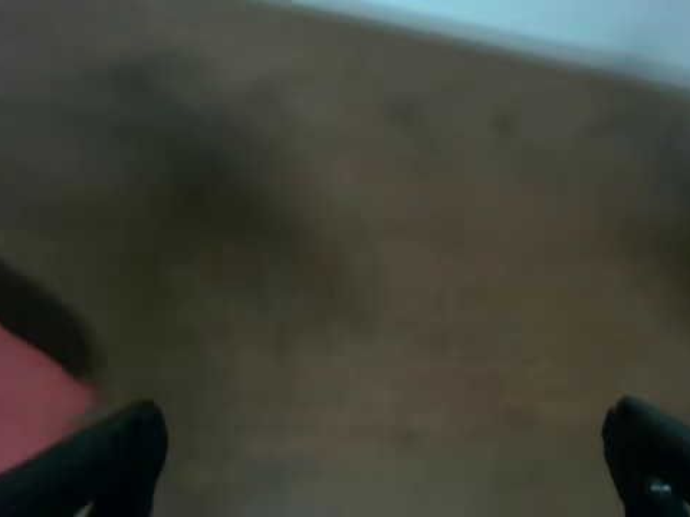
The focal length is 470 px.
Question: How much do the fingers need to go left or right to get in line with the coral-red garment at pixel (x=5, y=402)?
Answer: Should be 16 cm to the left.

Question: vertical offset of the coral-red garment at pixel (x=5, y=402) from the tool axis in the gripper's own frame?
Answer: Move 6 cm down.

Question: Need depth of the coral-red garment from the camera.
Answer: It's about 19 cm away.

